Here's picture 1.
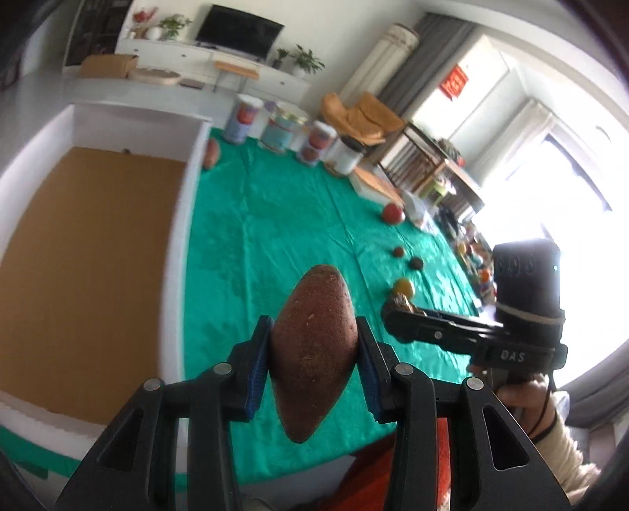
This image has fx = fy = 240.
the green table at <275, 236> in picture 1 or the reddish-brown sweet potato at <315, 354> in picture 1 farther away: green table
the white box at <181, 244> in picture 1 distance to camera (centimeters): 19.9
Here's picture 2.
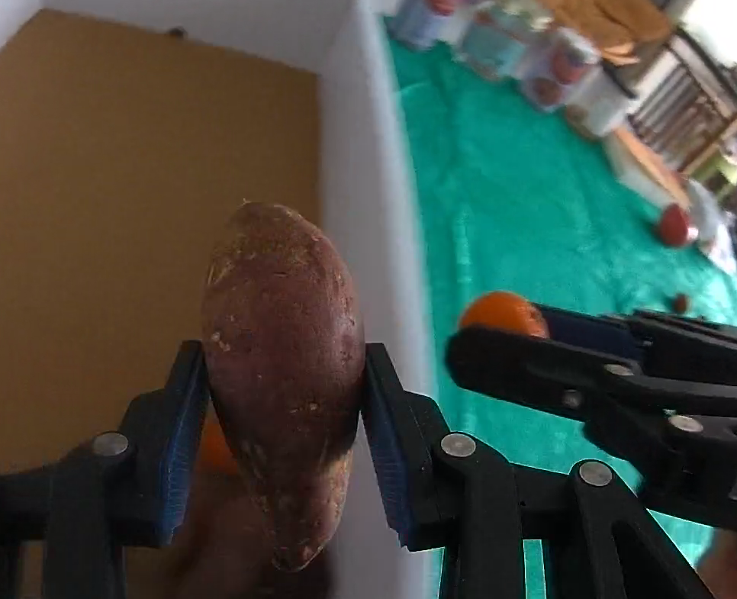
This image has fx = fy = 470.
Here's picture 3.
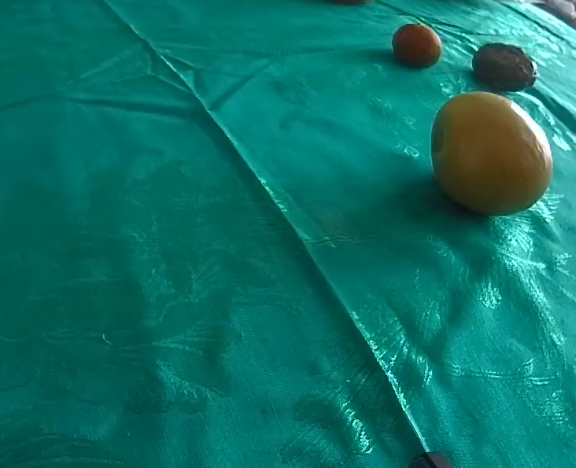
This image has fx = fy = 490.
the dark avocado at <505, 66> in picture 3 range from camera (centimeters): 29.1
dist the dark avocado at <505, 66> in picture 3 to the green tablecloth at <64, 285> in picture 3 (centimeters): 29.6
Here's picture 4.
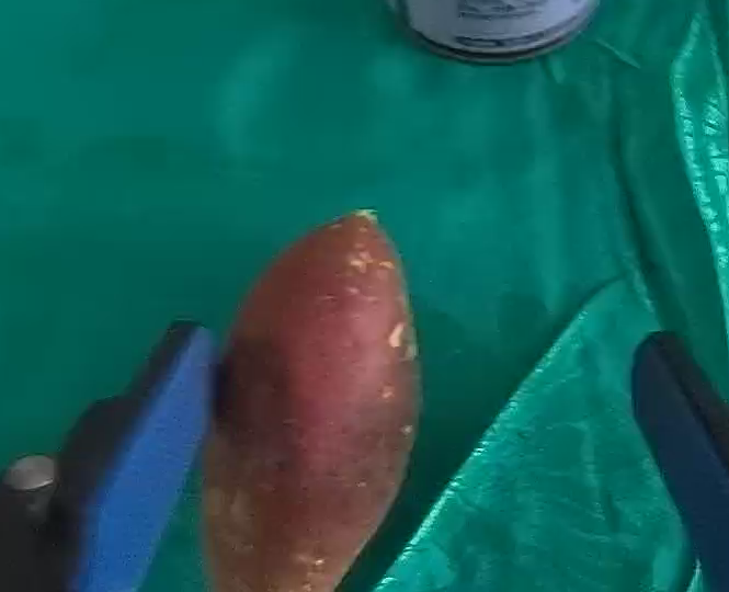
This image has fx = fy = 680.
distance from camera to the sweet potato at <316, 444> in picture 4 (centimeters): 11.0
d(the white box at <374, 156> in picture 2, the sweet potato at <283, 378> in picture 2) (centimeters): 19.5
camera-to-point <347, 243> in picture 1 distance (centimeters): 51.8
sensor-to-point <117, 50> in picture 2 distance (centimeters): 31.1
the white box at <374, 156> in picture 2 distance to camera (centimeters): 26.6
